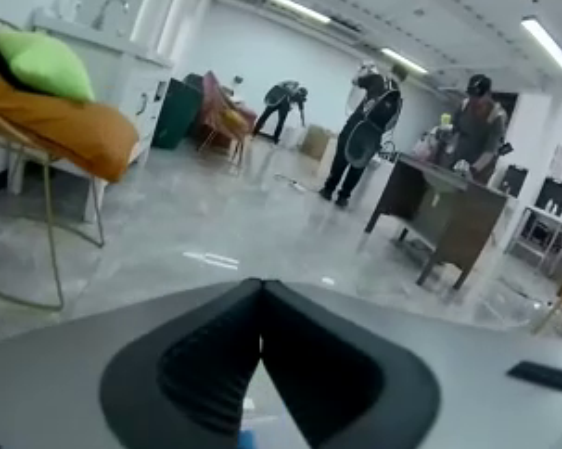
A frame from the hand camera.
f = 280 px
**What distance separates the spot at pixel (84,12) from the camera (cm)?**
The spot at pixel (84,12) sits about 108.4 centimeters away.

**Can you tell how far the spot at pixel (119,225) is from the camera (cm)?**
I'd say 115.8 centimeters.

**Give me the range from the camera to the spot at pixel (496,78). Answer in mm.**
Looks like 3981 millimeters.

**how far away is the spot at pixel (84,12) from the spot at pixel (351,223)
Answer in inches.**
100.7 inches or so.

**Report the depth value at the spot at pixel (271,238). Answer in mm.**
It's roughly 1671 millimeters from the lens.

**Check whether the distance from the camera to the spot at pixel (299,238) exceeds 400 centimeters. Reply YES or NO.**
NO

